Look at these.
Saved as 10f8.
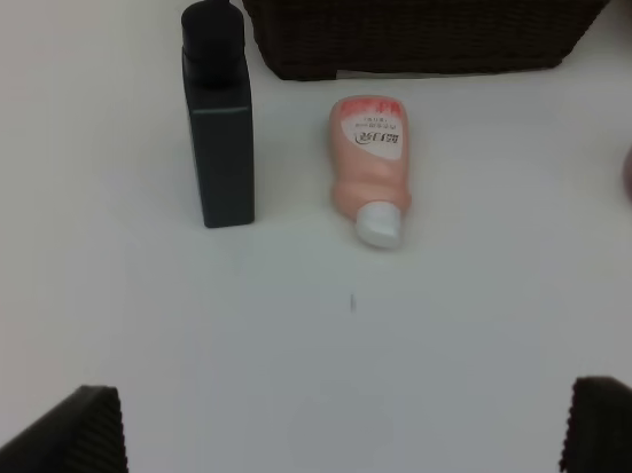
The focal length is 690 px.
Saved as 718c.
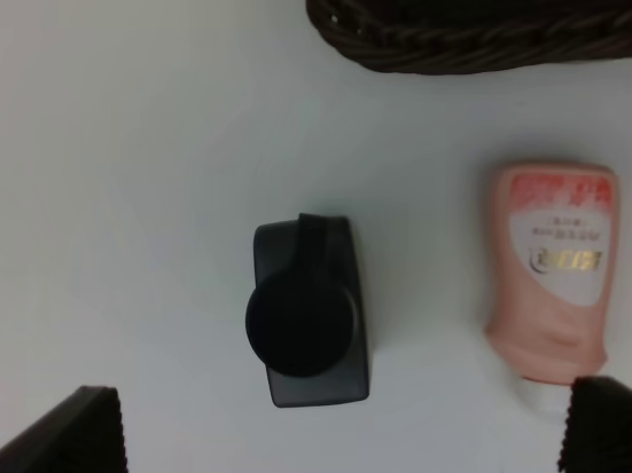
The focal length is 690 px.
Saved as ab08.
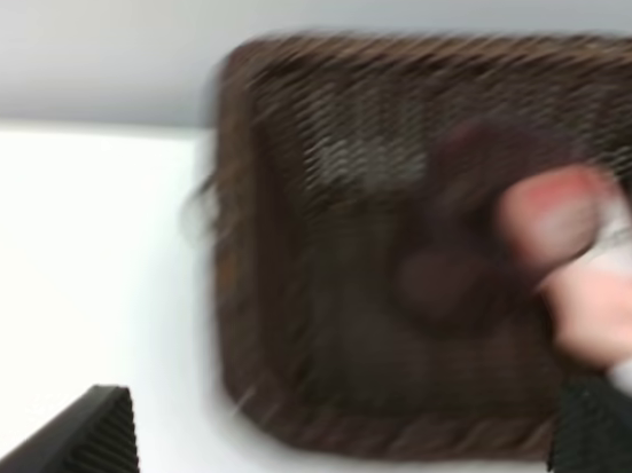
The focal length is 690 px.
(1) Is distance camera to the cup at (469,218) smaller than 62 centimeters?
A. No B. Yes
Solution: B.
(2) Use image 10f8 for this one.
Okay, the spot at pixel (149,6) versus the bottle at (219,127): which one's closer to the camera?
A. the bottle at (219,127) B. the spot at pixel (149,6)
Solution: A.
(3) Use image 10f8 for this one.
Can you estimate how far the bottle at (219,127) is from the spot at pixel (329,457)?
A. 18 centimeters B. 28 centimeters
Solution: A.
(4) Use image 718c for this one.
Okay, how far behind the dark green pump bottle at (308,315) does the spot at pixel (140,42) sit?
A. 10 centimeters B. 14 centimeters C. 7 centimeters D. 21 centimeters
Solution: B.
